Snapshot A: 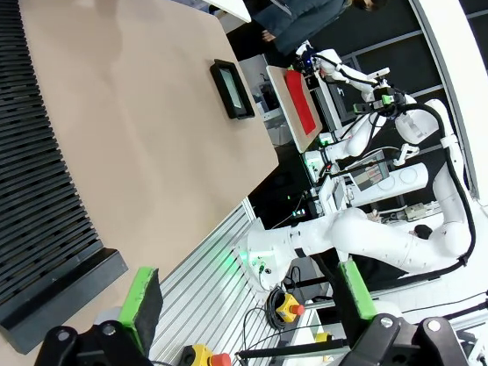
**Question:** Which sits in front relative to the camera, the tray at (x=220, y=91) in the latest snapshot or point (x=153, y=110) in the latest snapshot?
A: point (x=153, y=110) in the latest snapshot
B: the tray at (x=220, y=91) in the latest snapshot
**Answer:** A: point (x=153, y=110) in the latest snapshot

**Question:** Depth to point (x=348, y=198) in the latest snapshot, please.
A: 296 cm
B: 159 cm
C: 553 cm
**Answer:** A: 296 cm

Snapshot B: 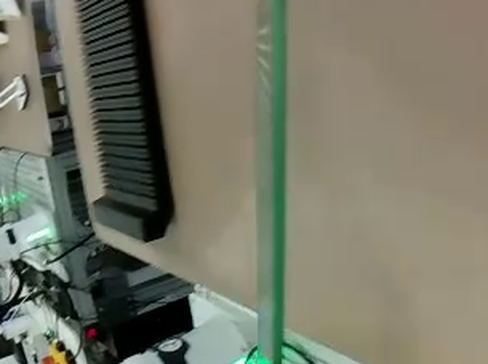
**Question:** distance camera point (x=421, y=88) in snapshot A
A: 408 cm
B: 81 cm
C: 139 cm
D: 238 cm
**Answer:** A: 408 cm

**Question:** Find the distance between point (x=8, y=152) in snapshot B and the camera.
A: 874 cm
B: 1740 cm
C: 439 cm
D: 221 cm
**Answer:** D: 221 cm

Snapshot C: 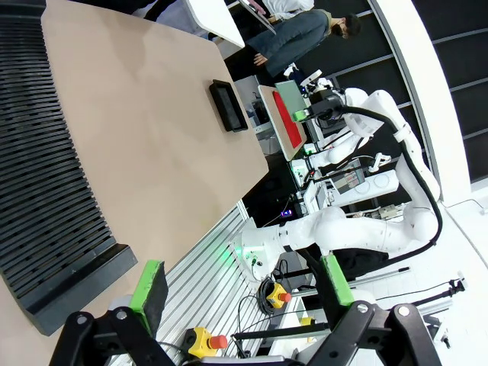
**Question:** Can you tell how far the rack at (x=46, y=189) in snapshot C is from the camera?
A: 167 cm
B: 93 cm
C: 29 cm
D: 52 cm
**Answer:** C: 29 cm

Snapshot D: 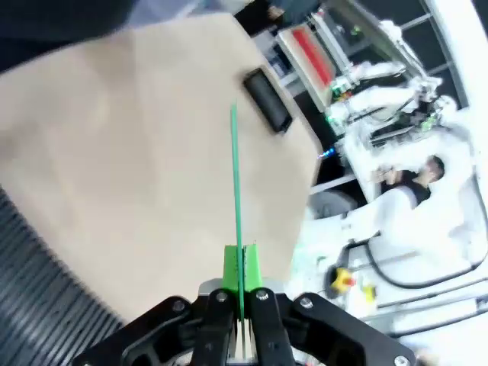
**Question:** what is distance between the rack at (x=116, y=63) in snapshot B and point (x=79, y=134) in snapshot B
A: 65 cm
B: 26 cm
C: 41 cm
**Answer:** B: 26 cm

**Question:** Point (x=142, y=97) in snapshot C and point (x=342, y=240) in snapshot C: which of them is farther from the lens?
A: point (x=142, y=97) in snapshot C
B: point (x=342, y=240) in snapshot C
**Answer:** B: point (x=342, y=240) in snapshot C

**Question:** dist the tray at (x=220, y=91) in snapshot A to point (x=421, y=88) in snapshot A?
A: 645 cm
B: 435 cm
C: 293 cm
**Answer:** B: 435 cm

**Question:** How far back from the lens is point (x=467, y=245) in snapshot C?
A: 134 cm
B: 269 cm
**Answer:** B: 269 cm

